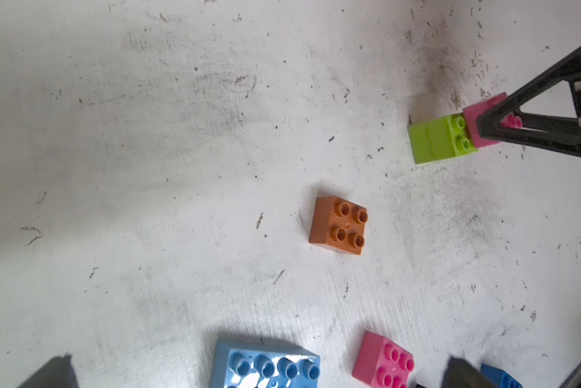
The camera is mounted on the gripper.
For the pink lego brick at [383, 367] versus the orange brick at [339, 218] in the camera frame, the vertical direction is down.
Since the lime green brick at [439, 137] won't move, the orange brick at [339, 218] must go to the right in the image to meet it.
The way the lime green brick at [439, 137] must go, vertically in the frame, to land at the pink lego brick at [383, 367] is down.
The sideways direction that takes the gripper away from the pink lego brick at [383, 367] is left.
